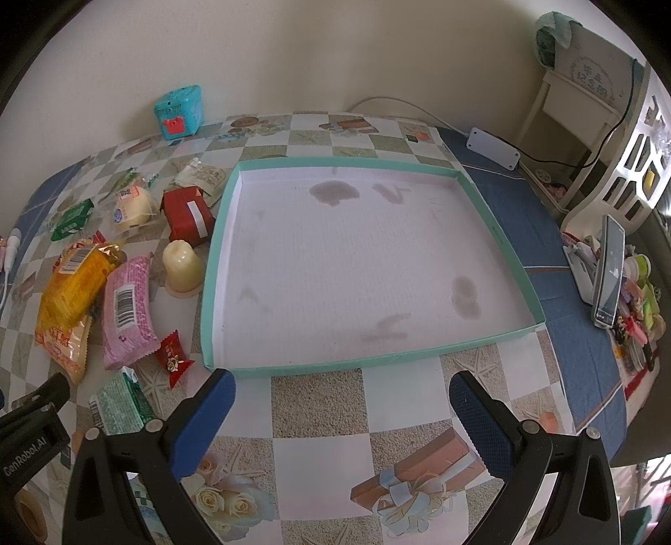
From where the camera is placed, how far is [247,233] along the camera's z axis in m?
0.236

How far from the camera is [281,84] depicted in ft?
1.184

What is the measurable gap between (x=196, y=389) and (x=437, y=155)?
18.39 inches

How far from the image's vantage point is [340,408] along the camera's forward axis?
0.170 m

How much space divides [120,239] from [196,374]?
7.90 inches

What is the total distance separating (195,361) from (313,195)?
20.9 cm

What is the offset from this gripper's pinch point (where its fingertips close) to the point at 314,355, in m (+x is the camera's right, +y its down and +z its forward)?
(-0.020, 0.008, 0.057)

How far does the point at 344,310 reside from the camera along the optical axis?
20.7 cm

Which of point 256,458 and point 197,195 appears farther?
point 197,195

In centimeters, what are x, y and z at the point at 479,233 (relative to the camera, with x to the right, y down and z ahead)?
(16.9, -7.5, 27.4)

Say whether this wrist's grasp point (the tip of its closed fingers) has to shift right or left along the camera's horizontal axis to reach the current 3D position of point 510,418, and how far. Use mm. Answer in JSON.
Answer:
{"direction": "right", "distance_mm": 55}

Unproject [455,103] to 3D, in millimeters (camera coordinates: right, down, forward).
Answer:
(255, -422, 409)

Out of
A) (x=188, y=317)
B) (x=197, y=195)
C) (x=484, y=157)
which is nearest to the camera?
(x=188, y=317)

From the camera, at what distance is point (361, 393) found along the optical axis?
0.177m

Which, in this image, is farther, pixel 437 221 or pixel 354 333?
pixel 437 221

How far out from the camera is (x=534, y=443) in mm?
51

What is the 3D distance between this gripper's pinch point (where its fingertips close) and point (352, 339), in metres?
0.067

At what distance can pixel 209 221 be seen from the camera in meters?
0.216

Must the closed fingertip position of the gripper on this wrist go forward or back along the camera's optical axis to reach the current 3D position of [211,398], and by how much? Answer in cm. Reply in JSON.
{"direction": "back", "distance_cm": 4.9}

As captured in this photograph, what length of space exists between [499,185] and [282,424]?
0.476 m

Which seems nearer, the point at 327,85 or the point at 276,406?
the point at 276,406

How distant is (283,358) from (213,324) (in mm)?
59

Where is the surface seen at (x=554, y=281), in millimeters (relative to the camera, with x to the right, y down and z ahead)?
(296, -20, 266)

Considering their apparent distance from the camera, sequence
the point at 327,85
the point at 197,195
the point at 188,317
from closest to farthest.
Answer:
1. the point at 188,317
2. the point at 197,195
3. the point at 327,85

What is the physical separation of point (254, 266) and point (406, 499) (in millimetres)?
223

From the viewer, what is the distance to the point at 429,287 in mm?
228

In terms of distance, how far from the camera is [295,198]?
268 millimetres
